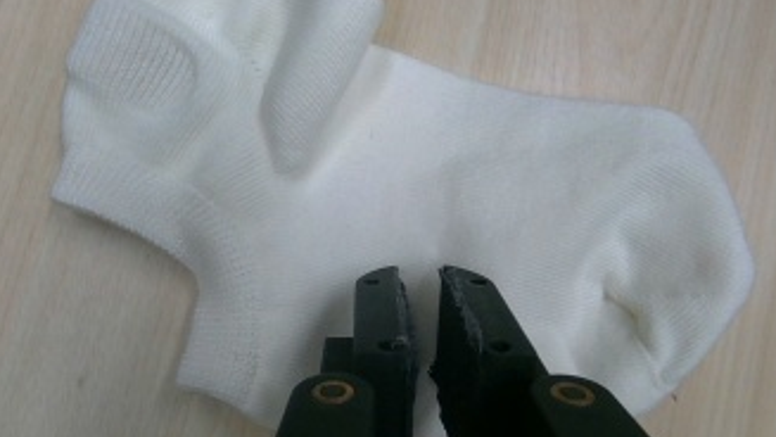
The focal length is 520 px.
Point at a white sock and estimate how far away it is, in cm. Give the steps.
Position in the image: (295, 155)
Edges: (77, 207), (734, 207)
Size in pixels = 734 - 77 = 657 px
Physical size ≈ 15.0 cm
Depth = focal length · physical size / size in pixels = 520 · 15.0 / 657 = 11.9 cm
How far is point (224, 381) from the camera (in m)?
0.109
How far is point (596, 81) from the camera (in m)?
0.127
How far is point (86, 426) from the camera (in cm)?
10.5
